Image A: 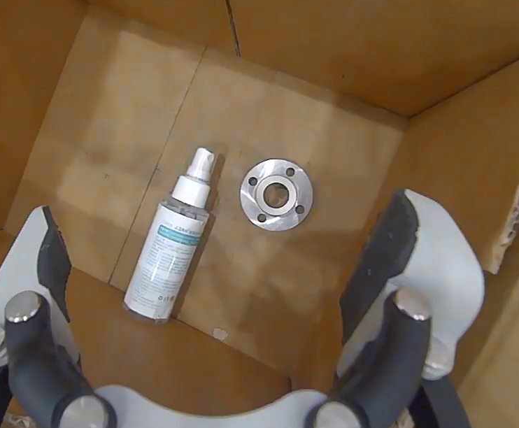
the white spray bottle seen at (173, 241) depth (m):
0.240
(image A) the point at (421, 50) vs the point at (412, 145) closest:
point at (421, 50)
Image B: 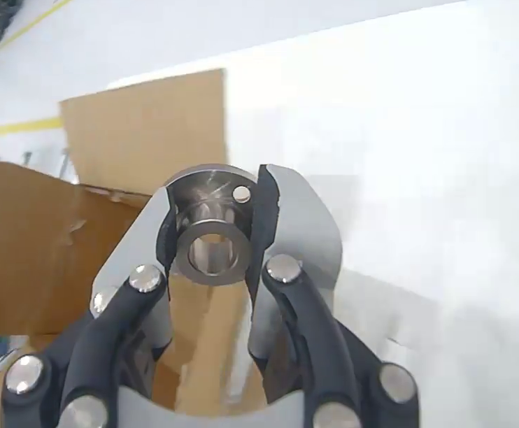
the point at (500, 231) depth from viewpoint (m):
0.326
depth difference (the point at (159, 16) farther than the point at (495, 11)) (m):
1.558
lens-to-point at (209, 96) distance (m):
0.277
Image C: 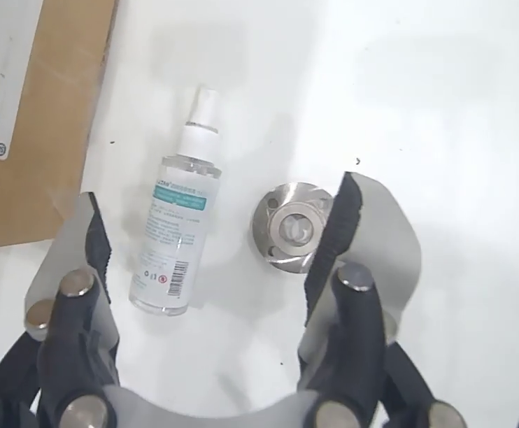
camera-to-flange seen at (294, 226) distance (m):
0.197
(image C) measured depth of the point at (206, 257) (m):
0.228
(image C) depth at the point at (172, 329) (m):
0.234
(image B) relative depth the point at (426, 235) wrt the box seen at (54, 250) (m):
-0.097
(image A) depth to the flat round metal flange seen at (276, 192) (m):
0.260
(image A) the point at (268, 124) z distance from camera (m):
0.266
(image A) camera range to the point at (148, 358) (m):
0.214
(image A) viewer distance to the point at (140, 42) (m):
0.265
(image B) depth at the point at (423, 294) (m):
0.348
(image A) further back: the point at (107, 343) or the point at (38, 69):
point at (38, 69)
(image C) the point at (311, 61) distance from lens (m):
0.211
